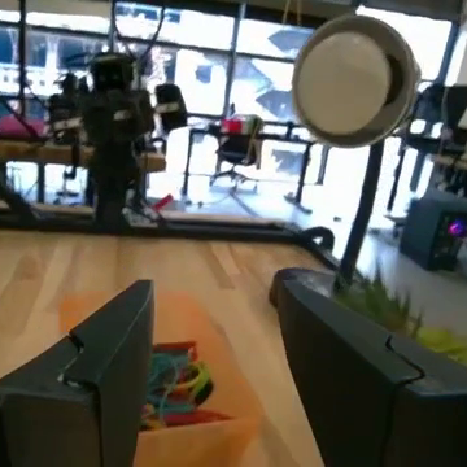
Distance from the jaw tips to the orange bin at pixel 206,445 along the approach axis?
around 10.6 cm
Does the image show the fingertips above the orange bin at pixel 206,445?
yes
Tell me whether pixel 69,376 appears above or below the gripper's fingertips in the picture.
below
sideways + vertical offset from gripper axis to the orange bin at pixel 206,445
0.2 cm right / 16.5 cm down
